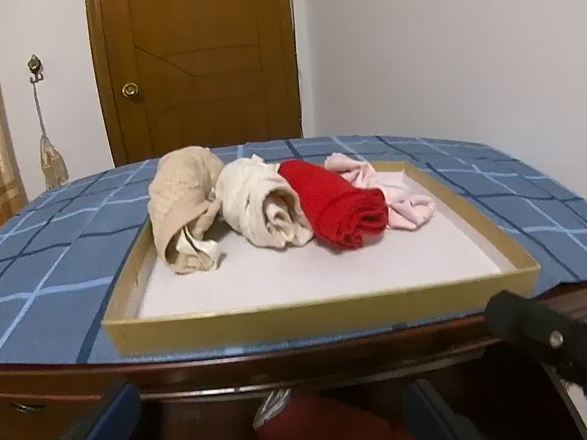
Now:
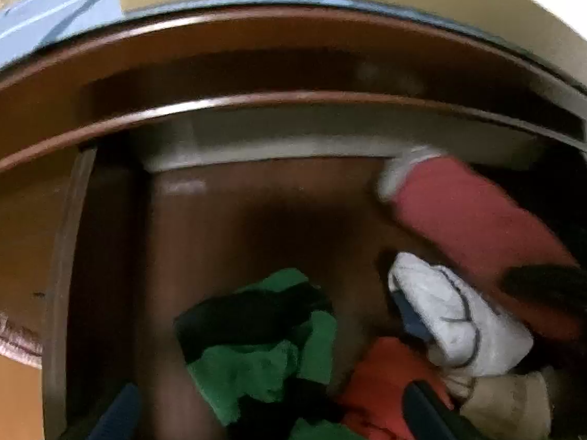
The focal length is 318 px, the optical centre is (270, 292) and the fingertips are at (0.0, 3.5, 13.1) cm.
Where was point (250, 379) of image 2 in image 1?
out of view
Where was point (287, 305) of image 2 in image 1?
out of view
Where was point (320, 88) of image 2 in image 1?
[237, 386]
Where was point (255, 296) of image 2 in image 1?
out of view
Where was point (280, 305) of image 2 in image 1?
out of view
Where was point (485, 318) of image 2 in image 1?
out of view
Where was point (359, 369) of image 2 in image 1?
out of view
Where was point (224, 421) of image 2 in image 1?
out of view
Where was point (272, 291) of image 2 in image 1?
out of view
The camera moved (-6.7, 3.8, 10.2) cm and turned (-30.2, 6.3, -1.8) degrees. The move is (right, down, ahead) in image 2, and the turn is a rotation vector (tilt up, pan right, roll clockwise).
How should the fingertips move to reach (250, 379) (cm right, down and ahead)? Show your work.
In image 1: out of view, so can't triangulate
Depth ≈ 13.6 cm
Right of the camera = (x - centre x) * depth / focal length = (250 - 270) * 13.6 / 318 = -0.9 cm
Down from the camera = (y - centre y) * depth / focal length = (379 - 292) * 13.6 / 318 = 3.7 cm
From the fingertips = (right, down, depth) - fingertips = (-0.9, 3.7, 13.6) - (0.0, 3.5, 13.1) = (-0.9, 0.2, 0.5) cm
Would closing now pinch that exact spot? yes
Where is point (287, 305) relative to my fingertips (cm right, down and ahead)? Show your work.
In image 1: out of view, so can't triangulate
Depth ≈ 16.2 cm
Right of the camera = (x - centre x) * depth / focal length = (287 - 270) * 16.2 / 318 = 0.9 cm
Down from the camera = (y - centre y) * depth / focal length = (305 - 292) * 16.2 / 318 = 0.7 cm
From the fingertips = (right, down, depth) - fingertips = (0.9, 0.7, 16.2) - (0.0, 3.5, 13.1) = (0.9, -2.8, 3.1) cm
Would closing now pinch that exact spot? no
